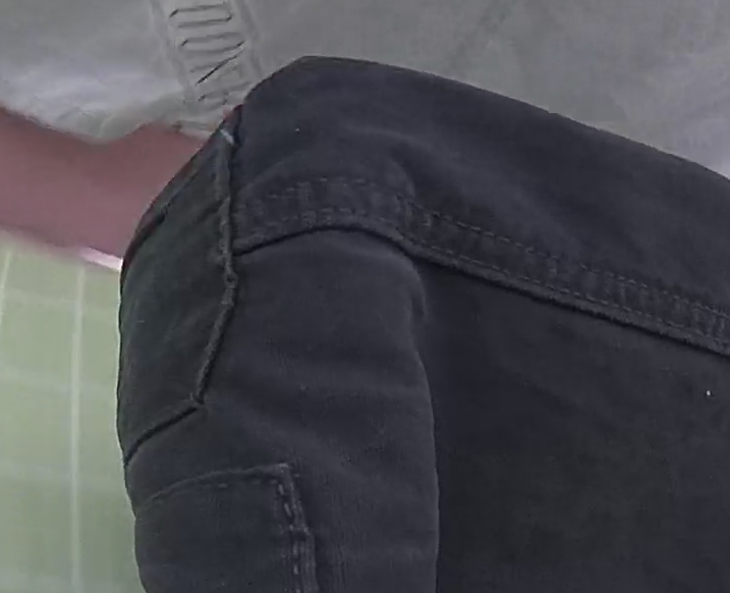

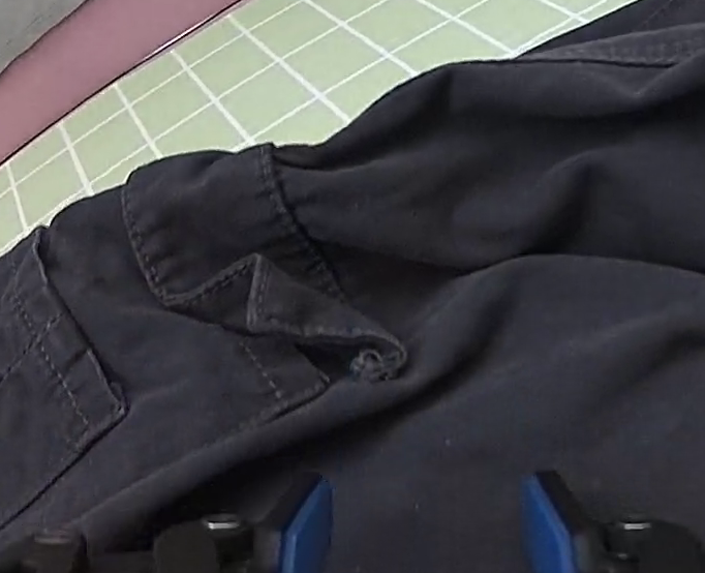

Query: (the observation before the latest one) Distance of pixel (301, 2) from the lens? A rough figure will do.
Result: Approx. 33 cm
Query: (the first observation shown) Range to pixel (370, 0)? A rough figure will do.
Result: Approx. 34 cm
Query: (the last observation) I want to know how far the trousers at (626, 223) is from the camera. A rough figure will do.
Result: Approx. 20 cm
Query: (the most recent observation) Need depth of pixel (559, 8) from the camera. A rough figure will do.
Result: Approx. 34 cm
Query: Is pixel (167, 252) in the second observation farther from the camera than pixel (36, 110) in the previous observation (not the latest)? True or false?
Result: False
